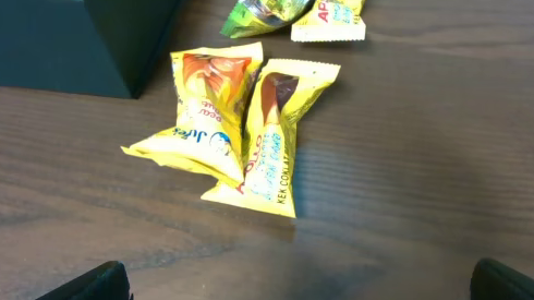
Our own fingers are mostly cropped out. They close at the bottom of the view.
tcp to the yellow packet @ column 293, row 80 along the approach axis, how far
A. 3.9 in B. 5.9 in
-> B
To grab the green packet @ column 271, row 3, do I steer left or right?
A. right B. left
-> B
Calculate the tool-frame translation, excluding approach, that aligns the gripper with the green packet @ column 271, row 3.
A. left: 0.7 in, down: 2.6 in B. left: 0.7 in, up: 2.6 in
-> B
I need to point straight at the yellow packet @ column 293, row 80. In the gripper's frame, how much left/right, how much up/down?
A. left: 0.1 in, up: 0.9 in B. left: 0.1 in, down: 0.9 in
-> A
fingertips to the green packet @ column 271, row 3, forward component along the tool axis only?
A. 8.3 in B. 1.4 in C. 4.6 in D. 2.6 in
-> A
